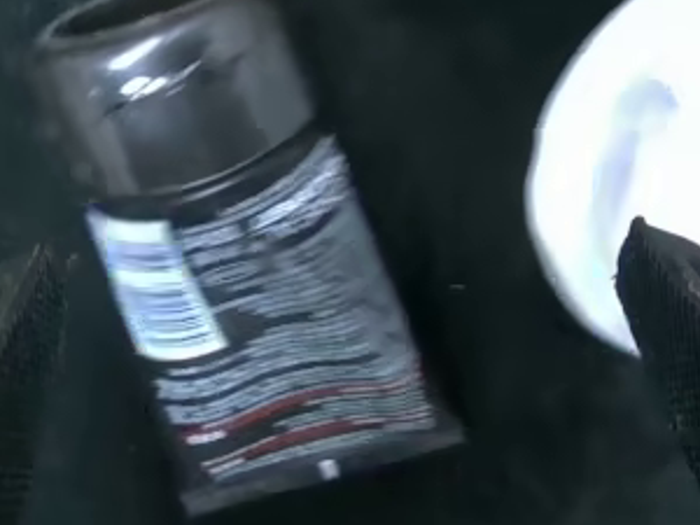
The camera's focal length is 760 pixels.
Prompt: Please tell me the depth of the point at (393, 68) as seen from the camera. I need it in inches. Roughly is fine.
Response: 6

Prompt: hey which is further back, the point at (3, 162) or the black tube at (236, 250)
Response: point at (3, 162)

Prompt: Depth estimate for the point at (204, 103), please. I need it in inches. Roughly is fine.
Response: 5

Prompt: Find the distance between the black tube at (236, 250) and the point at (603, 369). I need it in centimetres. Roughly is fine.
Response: 11

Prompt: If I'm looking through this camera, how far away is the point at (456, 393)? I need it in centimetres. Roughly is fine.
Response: 19

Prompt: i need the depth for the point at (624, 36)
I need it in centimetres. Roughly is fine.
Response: 17

